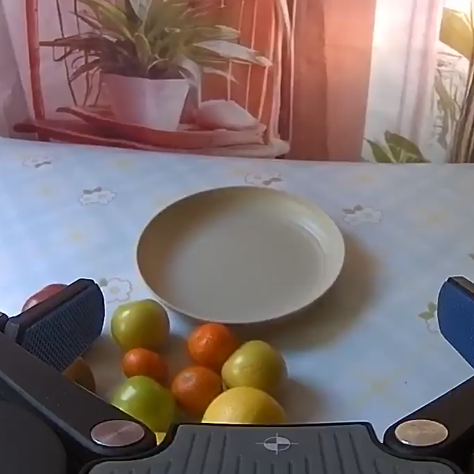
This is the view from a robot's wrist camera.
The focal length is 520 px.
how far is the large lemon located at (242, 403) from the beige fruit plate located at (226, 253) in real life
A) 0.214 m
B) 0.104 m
A
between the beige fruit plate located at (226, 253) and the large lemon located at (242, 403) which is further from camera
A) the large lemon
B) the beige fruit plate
B
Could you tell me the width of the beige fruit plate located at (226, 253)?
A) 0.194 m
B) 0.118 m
A
